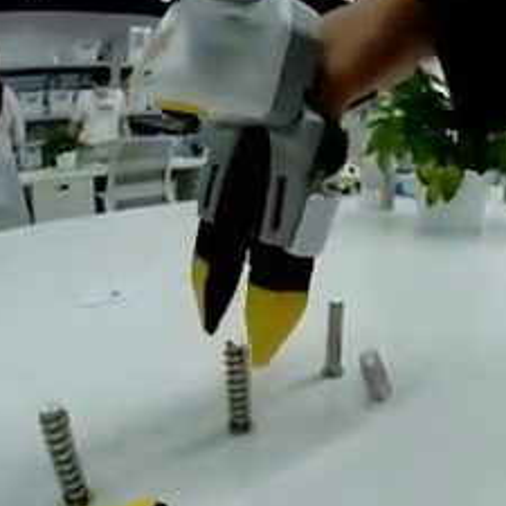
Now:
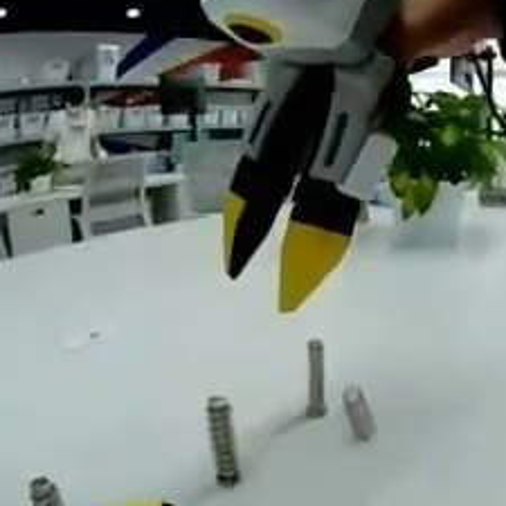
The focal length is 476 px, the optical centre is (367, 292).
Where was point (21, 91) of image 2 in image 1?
[51, 68]
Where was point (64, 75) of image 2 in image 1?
[94, 55]
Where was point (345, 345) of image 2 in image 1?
[364, 317]
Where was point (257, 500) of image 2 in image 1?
[268, 452]
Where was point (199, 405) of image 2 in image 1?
[216, 352]
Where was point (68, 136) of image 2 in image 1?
[95, 115]
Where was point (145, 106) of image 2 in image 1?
hidden
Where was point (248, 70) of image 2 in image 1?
hidden
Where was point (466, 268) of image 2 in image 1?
[488, 258]
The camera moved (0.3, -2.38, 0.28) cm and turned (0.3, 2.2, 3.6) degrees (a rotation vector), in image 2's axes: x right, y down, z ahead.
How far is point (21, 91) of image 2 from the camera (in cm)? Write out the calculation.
In image 1: (51, 68)
Lens distortion: too large to triangulate
Depth ≈ 381.1 cm
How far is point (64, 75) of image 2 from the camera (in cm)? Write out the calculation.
In image 1: (94, 55)
Lens distortion: too large to triangulate
Depth ≈ 413.5 cm
